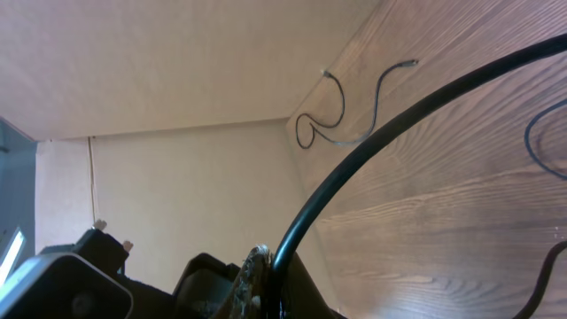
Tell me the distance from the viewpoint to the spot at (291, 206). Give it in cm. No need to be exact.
102 centimetres
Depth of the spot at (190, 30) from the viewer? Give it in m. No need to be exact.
0.52 metres
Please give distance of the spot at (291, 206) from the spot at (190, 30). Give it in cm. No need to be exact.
67 centimetres
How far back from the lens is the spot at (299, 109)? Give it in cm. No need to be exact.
97 centimetres
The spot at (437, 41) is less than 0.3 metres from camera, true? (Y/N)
N
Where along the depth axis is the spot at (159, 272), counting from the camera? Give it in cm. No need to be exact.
83 centimetres
